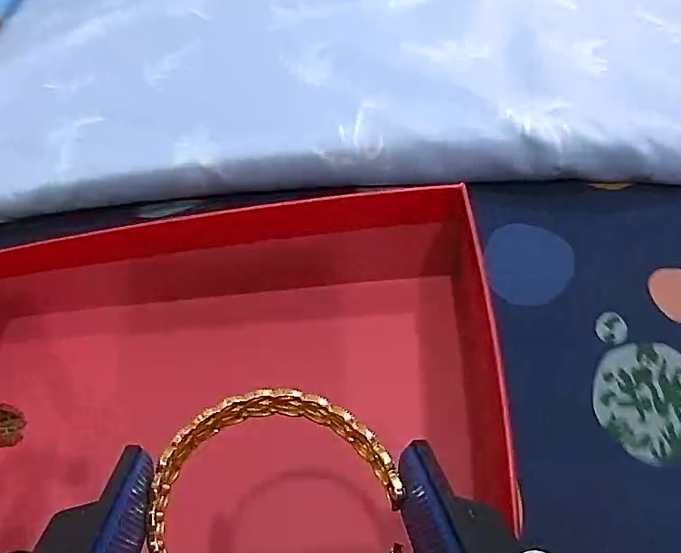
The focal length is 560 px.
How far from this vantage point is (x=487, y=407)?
6.60 inches

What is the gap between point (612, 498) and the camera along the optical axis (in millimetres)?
167

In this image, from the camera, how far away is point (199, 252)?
0.232 m

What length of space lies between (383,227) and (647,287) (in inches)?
4.73

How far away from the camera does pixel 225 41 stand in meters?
0.348

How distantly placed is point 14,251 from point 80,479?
11.1 centimetres

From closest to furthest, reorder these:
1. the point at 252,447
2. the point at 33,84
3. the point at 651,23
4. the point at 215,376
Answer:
the point at 252,447 → the point at 215,376 → the point at 651,23 → the point at 33,84

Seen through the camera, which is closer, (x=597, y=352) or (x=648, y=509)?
(x=648, y=509)

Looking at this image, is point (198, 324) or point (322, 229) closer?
point (322, 229)

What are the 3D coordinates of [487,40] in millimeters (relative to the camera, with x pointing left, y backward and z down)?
(-87, -299, -138)

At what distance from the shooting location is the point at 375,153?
0.842 ft

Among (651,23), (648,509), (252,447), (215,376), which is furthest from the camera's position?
(651,23)

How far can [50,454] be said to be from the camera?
0.211 m

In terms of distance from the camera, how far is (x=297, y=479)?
19.1cm

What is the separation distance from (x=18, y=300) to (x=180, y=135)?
0.122m

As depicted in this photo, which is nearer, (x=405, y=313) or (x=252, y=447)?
(x=252, y=447)

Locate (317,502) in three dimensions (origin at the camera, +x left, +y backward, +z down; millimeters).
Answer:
(7, -184, 78)

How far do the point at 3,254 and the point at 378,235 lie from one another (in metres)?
0.175

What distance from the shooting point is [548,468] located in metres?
0.179

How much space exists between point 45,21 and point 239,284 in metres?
0.434

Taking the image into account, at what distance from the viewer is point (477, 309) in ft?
0.607

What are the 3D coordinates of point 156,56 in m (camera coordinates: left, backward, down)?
(0.123, -0.354, -0.155)

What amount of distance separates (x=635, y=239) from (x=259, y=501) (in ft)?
0.657
